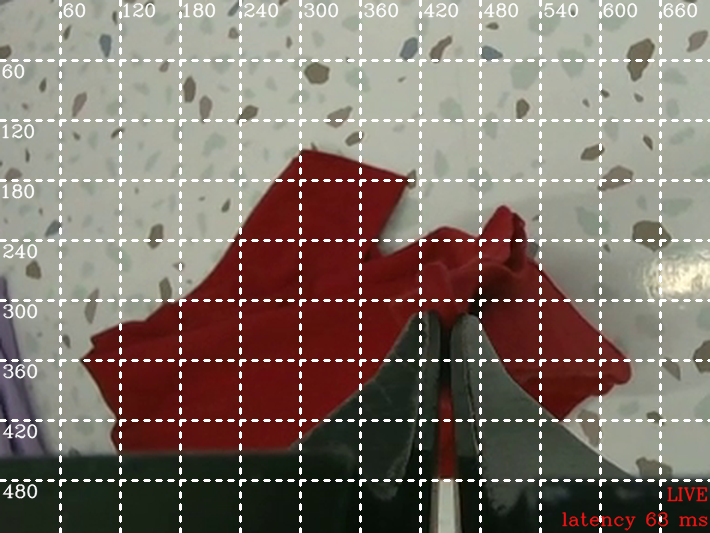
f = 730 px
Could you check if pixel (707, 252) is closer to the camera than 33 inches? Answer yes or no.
Yes

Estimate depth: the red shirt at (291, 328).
Around 17.5 inches

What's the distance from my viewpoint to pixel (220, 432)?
Around 17.6 inches

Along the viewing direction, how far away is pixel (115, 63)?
Around 23.8 inches

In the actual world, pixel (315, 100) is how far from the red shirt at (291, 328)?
Around 6.4 inches

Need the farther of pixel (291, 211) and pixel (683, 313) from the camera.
Pixel (291, 211)

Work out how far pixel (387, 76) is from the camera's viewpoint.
Around 18.8 inches

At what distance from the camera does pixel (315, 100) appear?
Around 19.8 inches

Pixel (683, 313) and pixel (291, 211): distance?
Around 10.0 inches

